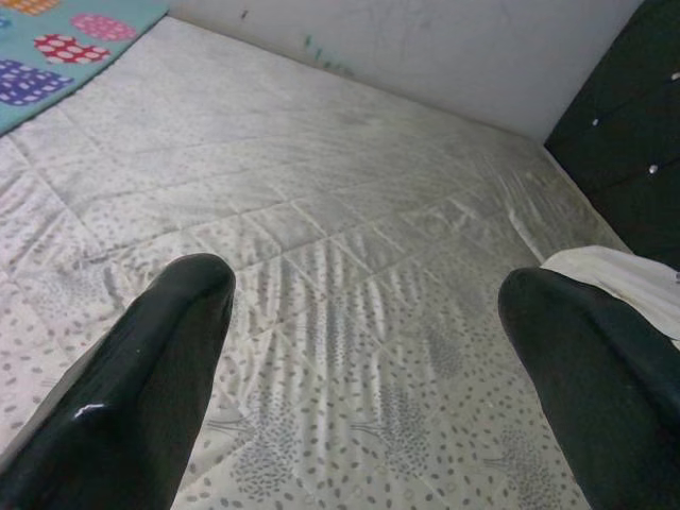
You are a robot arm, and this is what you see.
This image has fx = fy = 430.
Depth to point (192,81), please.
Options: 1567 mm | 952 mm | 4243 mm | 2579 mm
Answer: 952 mm
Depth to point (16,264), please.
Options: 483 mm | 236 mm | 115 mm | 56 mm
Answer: 483 mm
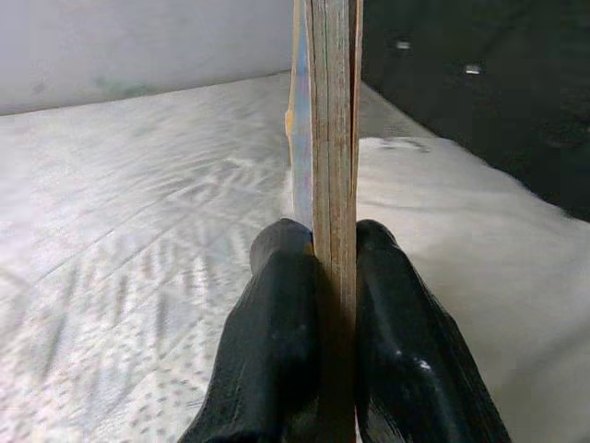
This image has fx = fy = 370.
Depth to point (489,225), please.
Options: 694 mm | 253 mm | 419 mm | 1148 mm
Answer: 419 mm
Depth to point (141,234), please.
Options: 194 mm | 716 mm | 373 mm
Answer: 716 mm
